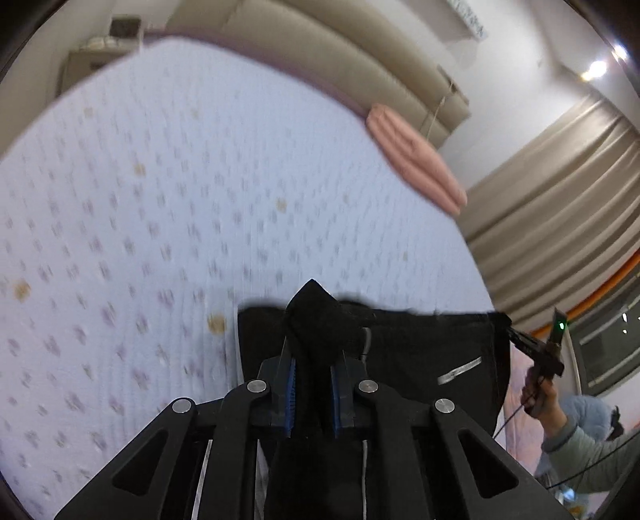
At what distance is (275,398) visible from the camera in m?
0.075

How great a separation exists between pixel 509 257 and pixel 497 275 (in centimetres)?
16.7

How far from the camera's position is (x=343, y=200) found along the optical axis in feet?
1.669

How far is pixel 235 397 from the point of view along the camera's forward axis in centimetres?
7.1

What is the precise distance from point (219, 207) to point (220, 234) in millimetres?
45

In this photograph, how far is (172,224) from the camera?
24.3 cm

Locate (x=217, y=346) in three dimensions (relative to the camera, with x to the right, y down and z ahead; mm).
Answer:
(-95, 70, 215)

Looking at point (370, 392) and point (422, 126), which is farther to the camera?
point (422, 126)

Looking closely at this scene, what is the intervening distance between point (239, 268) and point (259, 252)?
3.9 cm

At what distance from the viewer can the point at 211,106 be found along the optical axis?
0.404m

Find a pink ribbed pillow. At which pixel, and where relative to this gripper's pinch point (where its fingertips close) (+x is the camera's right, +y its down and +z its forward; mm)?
(416, 156), offset (414, -518, 769)

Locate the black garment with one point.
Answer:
(420, 352)

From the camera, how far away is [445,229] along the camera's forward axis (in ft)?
3.365

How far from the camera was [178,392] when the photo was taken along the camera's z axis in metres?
0.169

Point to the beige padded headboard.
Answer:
[340,52]

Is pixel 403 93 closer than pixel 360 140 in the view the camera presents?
No

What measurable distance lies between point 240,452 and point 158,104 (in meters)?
0.523

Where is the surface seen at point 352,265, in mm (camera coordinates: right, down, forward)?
(57, -11, 410)

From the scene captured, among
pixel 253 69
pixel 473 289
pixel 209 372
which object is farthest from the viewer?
pixel 473 289

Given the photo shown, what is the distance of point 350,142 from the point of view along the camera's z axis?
2.562 ft

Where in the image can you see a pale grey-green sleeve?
(580, 452)
